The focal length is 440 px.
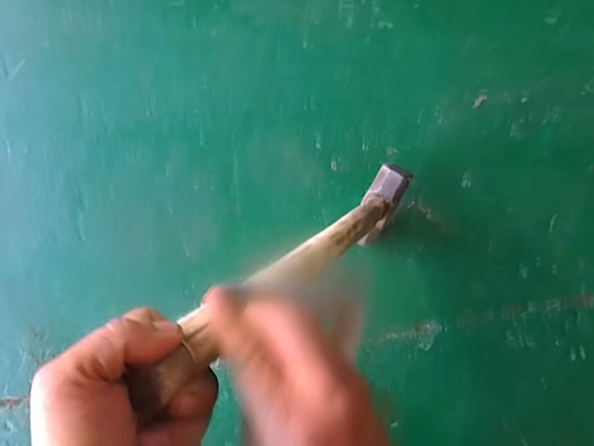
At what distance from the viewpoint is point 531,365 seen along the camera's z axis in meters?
0.55

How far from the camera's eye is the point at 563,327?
0.55 m

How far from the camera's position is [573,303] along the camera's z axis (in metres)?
0.55

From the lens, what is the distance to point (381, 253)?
0.57 m

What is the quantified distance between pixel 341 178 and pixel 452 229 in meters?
0.16

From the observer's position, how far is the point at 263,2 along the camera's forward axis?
61.0 cm

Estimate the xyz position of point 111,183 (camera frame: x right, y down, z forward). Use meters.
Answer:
(-0.248, -0.053, 0.585)

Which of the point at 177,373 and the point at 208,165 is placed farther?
the point at 208,165

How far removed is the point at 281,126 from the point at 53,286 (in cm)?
36.6

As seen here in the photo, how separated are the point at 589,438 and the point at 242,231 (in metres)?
0.51

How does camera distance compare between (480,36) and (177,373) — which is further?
(480,36)

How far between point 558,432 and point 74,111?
0.76 metres

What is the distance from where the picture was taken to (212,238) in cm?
57.7

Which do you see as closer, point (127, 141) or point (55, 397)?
point (55, 397)

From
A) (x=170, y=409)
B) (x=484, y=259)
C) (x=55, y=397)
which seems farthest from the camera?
(x=484, y=259)

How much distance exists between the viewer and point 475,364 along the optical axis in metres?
0.55

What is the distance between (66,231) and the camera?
22.69 inches

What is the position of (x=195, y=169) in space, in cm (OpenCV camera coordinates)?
(-13.6, -7.1, 58.7)

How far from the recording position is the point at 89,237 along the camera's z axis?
0.58m

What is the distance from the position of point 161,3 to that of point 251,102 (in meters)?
0.19

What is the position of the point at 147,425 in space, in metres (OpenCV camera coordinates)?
(-0.076, 0.103, 0.219)

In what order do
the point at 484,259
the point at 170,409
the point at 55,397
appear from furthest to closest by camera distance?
the point at 484,259
the point at 170,409
the point at 55,397

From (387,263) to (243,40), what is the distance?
0.36 meters
